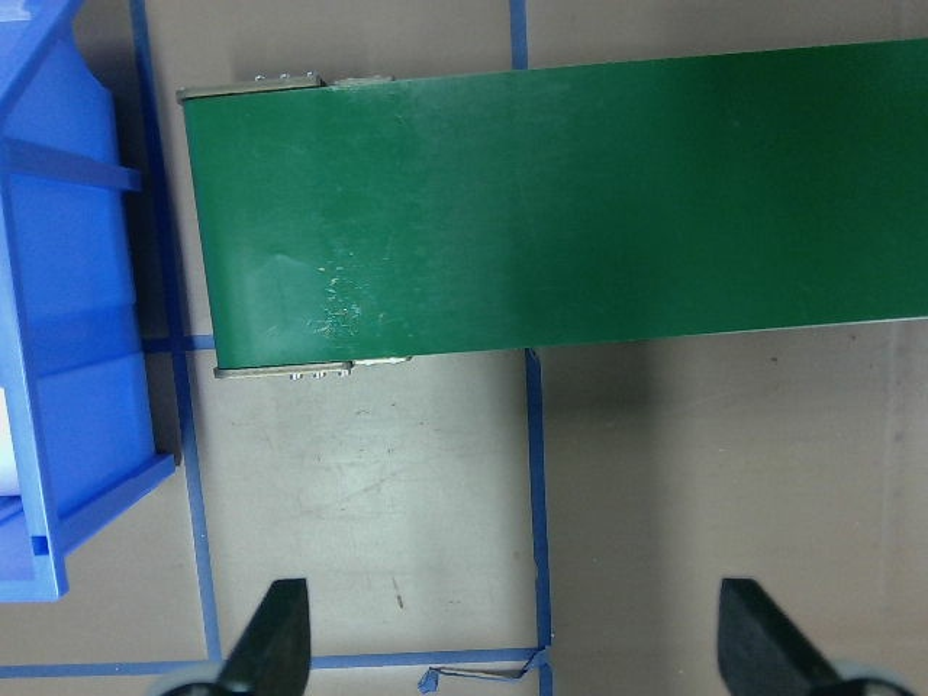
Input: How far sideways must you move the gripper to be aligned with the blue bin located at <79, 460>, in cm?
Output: Just about 23.0 centimeters left.
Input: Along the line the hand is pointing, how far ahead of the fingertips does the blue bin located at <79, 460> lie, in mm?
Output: The blue bin located at <79, 460>: 210 millimeters.
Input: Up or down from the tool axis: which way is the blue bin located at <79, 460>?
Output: Shift down.
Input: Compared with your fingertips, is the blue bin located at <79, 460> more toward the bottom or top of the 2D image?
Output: The blue bin located at <79, 460> is nearer the top of the 2D image than the fingertips.
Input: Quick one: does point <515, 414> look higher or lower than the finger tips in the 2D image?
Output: In the 2D image, point <515, 414> appears higher than the finger tips.
